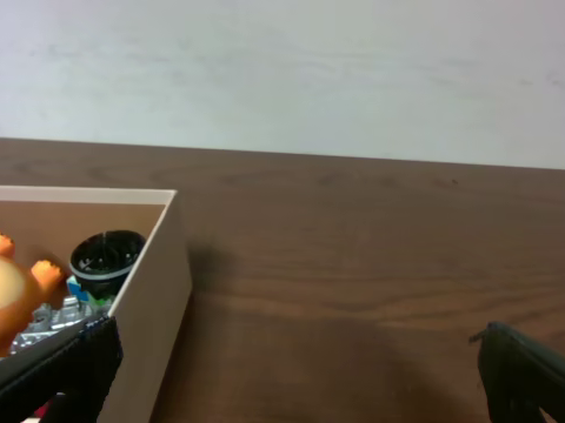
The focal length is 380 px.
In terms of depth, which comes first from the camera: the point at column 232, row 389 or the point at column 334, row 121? point at column 232, row 389
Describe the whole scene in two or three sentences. An open box holding a mix of items, including something rounded and orange and a round black object, sits at the left of a dark brown wood-grain surface. The rest of the surface is mostly empty, with a pale plain area behind it. Two dark gripper fingers reach in from the lower left and lower right.
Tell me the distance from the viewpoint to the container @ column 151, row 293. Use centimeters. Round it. 25
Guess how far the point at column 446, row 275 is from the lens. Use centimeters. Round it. 37
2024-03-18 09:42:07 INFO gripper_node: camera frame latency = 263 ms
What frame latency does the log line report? The log line reports a camera frame latency of 263 ms.
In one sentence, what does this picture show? It shows a gripper's view of a dark wooden surface with an open box of assorted items on the left.
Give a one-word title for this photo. Box
